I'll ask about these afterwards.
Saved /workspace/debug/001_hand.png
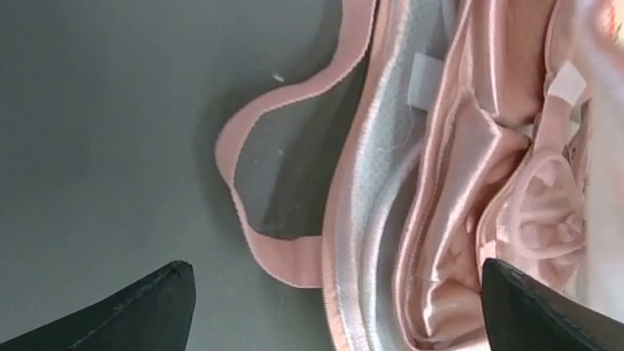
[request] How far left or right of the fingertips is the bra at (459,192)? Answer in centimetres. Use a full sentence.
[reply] Seen from the wrist camera, the bra at (459,192) is offset from the fingertips by 4.8 cm to the right.
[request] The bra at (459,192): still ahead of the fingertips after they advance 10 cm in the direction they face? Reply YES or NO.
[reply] NO
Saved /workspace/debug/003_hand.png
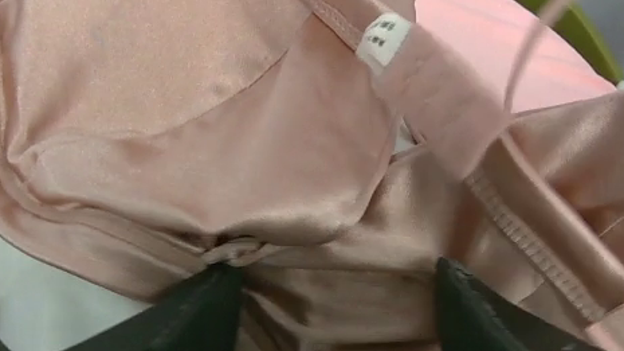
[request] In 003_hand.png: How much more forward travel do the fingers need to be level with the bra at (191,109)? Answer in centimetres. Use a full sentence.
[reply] The forward offset of the bra at (191,109) from the gripper's fingertips along the tool axis is 3.4 cm.
